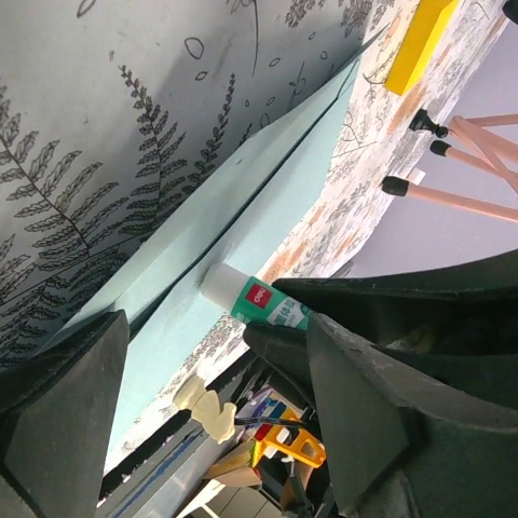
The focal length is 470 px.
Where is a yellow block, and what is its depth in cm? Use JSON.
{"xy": [419, 51], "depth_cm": 24.0}
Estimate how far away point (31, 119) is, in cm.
8.0
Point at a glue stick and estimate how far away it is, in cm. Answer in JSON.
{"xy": [235, 290], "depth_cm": 18.9}
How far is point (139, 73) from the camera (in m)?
0.10
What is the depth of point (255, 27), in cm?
12.0
